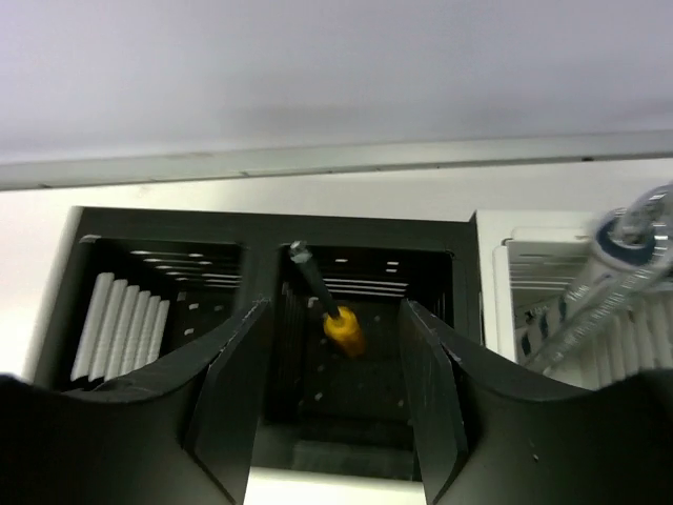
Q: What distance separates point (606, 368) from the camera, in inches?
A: I'd say 9.0 in.
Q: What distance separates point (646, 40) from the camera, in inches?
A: I'd say 10.4 in.
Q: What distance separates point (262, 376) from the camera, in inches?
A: I'd say 5.4 in.
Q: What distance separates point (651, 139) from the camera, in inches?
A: I'd say 13.6 in.
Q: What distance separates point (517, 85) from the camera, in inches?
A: I'd say 11.8 in.
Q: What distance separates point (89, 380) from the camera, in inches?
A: I'd say 7.7 in.
